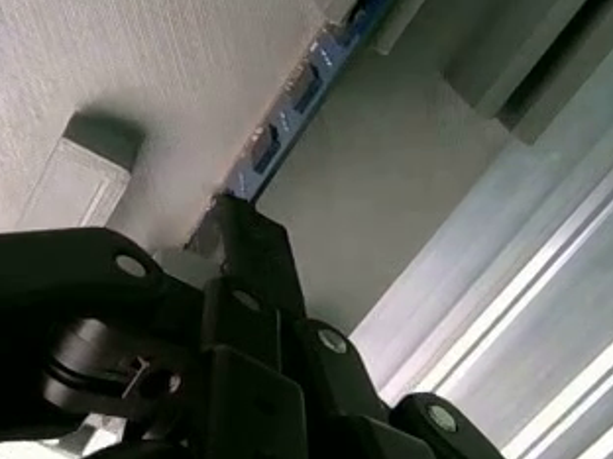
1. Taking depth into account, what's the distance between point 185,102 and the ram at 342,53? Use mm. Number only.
41
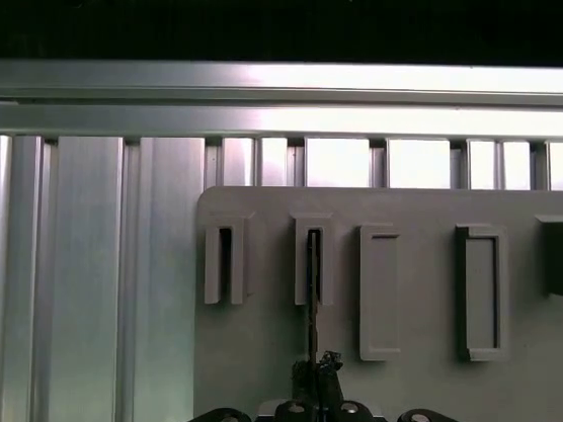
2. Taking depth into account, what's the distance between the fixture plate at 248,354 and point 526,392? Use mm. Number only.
129
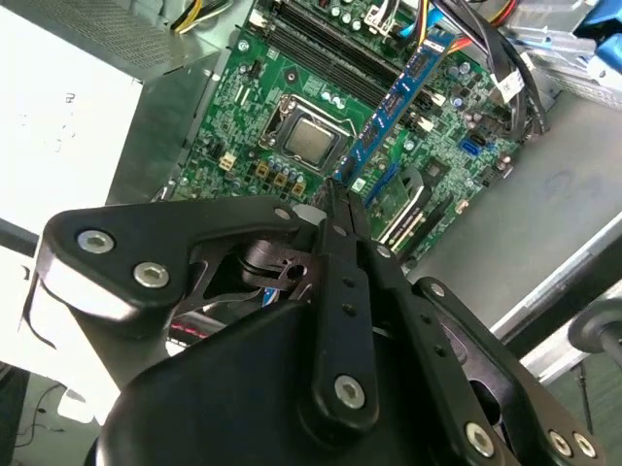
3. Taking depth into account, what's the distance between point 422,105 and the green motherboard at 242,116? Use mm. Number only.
148
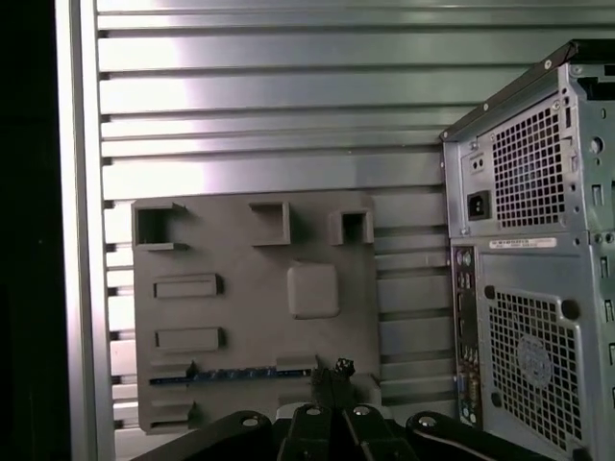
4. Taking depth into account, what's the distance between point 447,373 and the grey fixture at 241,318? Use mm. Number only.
202
